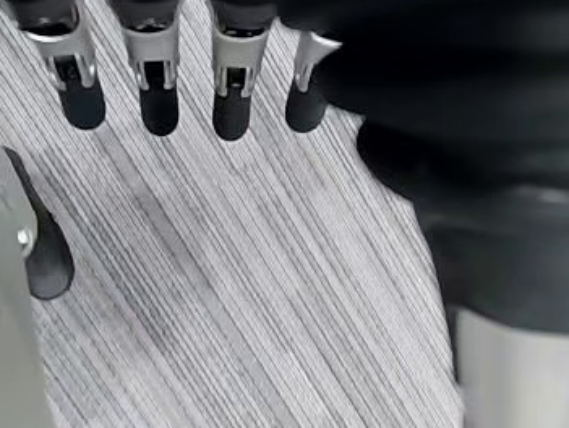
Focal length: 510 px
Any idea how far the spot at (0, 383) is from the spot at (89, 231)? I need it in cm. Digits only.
42.7
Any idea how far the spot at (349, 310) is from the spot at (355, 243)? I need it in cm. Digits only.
8.2
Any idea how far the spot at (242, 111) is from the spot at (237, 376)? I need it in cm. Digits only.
45.3
